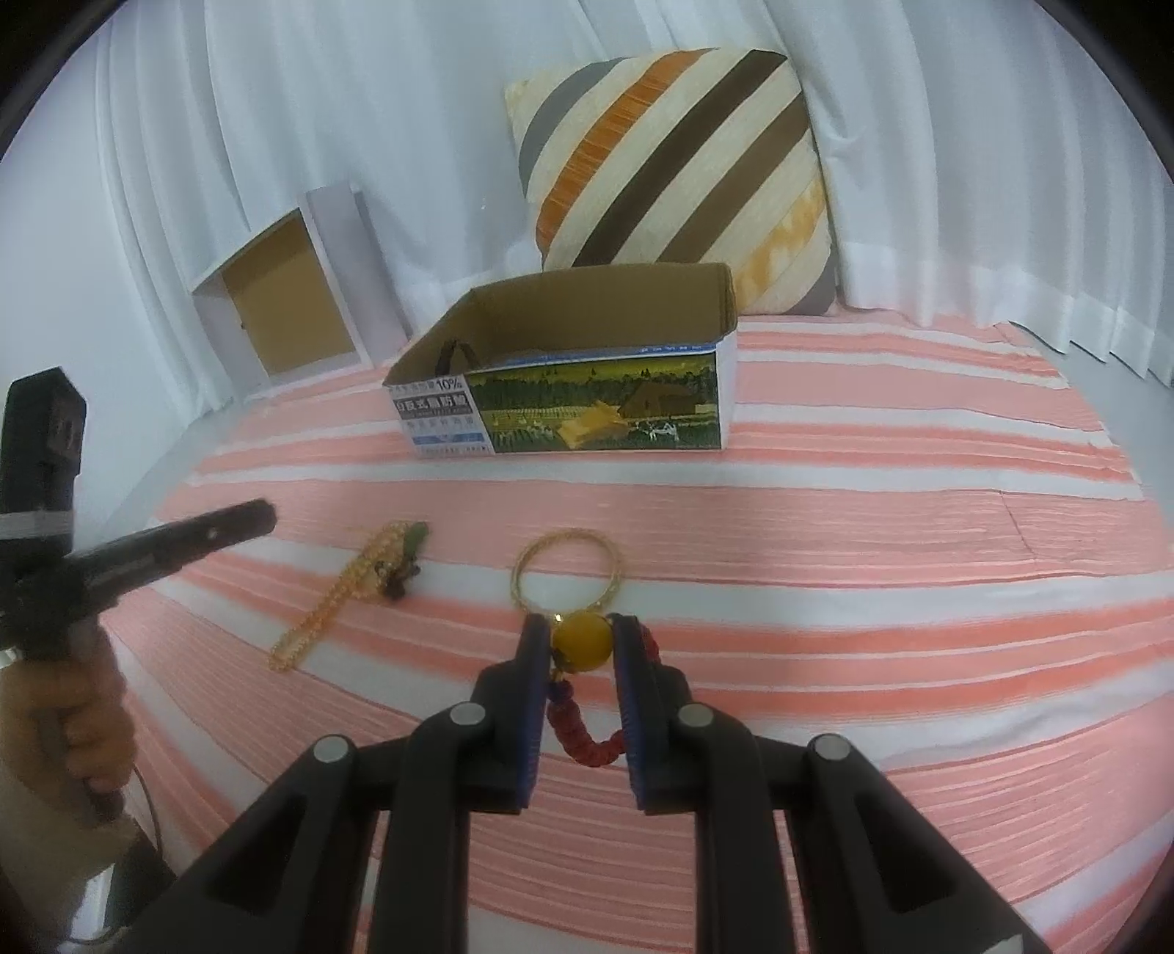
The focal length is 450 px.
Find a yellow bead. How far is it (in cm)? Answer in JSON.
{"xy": [580, 641], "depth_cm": 11.2}
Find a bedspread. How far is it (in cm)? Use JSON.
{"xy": [919, 558], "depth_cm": 20.9}
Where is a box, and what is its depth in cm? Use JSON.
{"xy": [605, 356], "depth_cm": 28.2}
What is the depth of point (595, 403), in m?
0.31
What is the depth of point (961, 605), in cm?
17.9
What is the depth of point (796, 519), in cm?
25.5
